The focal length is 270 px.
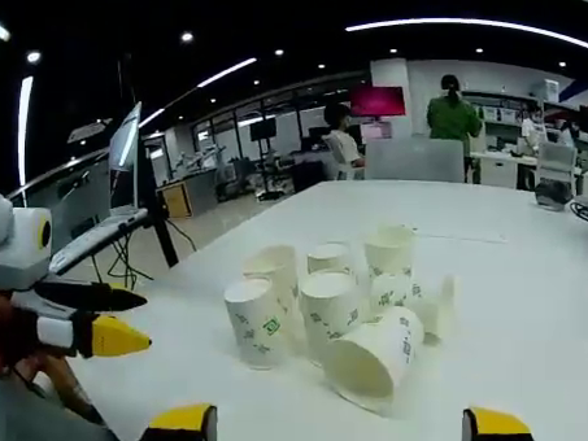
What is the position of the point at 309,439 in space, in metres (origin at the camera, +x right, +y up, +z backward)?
(0.006, -0.178, -0.172)

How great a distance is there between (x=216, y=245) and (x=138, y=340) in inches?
21.05

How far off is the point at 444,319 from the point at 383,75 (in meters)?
4.965

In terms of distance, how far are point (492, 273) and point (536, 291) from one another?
84 mm

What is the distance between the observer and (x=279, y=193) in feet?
14.695

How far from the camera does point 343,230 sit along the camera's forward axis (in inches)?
24.79

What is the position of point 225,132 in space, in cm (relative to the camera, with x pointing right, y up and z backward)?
(-154.7, 197.6, -571.9)

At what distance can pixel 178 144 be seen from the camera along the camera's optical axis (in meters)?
5.619

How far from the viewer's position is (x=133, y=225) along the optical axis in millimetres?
511

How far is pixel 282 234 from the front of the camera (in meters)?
0.678

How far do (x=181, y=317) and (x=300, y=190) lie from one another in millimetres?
4001

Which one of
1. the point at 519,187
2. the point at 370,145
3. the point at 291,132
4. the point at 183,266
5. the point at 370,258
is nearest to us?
the point at 370,258

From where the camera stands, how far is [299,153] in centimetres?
442.2

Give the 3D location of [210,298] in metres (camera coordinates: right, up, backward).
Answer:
(-0.145, -0.128, -0.438)

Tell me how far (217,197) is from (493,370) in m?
5.191

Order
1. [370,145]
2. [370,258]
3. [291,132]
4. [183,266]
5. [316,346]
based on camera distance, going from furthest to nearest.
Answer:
[291,132]
[370,145]
[183,266]
[370,258]
[316,346]

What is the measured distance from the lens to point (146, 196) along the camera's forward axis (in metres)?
0.672

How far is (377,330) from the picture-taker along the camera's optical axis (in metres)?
0.202

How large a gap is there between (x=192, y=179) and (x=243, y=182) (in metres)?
1.092

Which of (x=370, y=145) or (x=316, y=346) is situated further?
(x=370, y=145)

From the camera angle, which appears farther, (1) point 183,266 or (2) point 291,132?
(2) point 291,132

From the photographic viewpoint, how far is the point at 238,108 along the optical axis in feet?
18.133

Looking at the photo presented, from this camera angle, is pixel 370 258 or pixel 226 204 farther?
pixel 226 204
